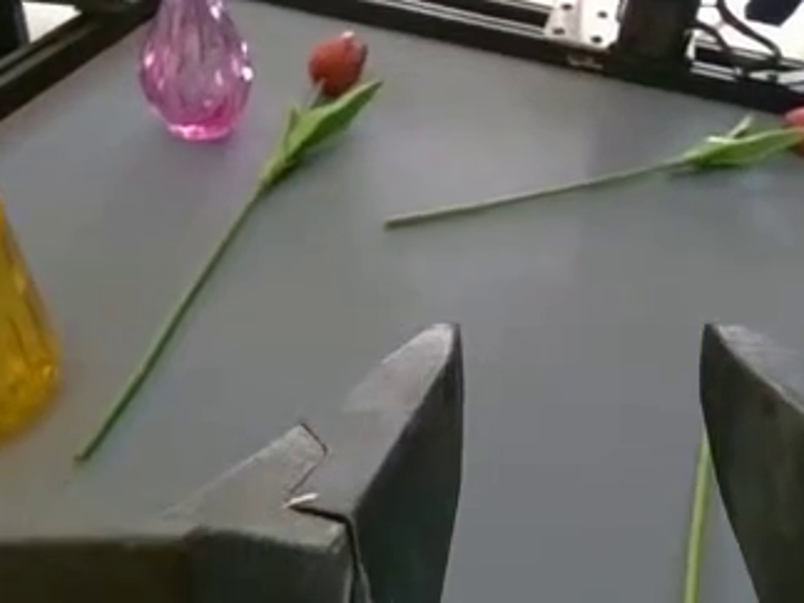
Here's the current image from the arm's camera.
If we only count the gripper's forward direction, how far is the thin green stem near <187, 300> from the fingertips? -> Close to 231 millimetres.
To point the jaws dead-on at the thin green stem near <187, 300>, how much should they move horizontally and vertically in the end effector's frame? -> You'd move 155 millimetres to the left and 101 millimetres down.
